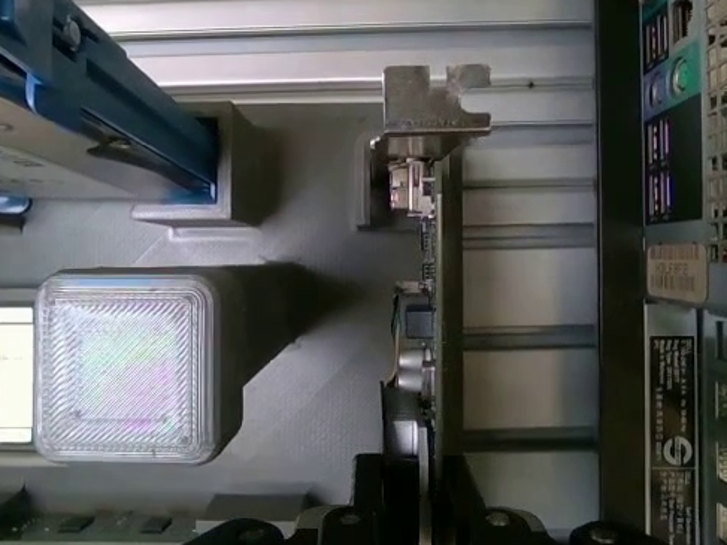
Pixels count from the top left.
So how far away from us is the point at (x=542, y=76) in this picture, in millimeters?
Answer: 225
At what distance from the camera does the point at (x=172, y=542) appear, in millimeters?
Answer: 205
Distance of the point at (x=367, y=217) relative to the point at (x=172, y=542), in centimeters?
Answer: 13.1
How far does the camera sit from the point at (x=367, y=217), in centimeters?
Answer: 18.7
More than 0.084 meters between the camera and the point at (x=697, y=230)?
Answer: yes
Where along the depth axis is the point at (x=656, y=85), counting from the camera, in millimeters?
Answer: 195
